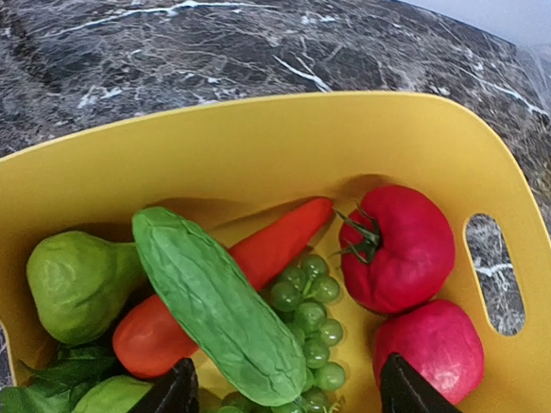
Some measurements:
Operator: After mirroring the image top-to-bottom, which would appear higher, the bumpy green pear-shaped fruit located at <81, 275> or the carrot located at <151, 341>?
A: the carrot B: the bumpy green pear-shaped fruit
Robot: A
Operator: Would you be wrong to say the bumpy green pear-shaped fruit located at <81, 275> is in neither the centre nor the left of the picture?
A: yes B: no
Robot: A
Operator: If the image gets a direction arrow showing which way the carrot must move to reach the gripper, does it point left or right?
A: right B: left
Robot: A
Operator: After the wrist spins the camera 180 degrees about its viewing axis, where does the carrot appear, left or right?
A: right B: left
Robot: A
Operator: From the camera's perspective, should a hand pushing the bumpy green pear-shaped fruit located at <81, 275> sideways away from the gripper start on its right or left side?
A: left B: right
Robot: B
